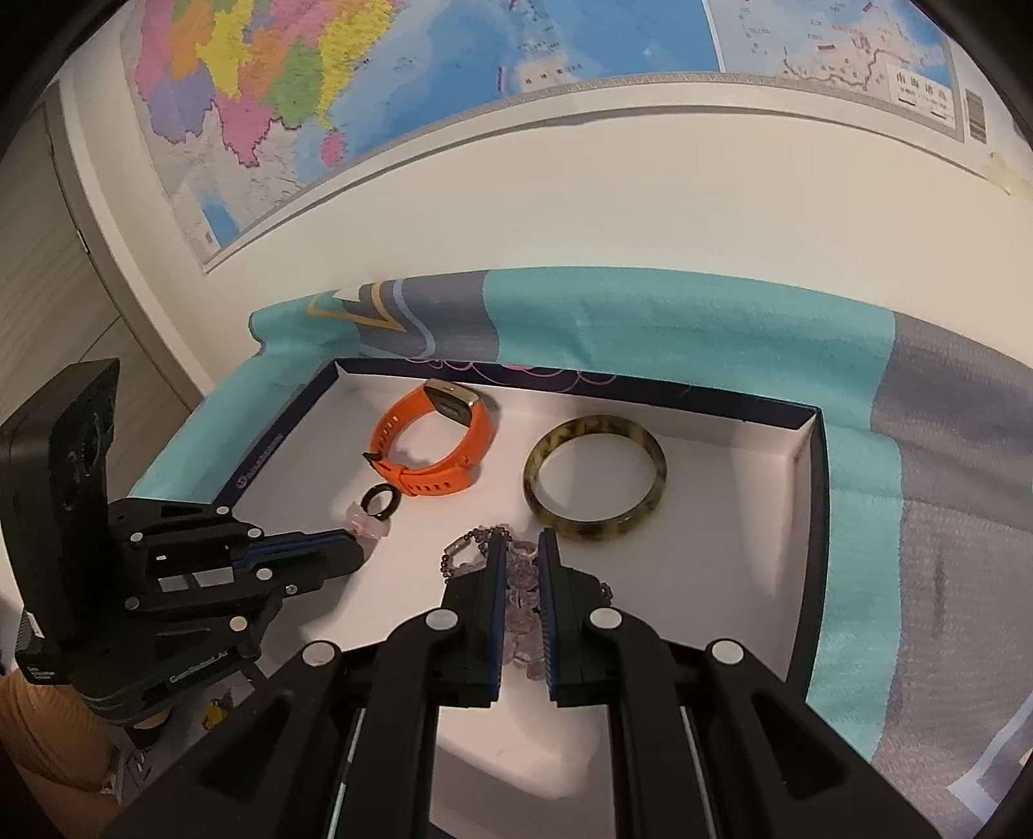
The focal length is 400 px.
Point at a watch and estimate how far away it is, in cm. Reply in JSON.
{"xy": [453, 400], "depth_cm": 20.2}
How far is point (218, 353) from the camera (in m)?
0.78
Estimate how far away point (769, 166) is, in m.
0.12
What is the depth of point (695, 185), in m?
0.15
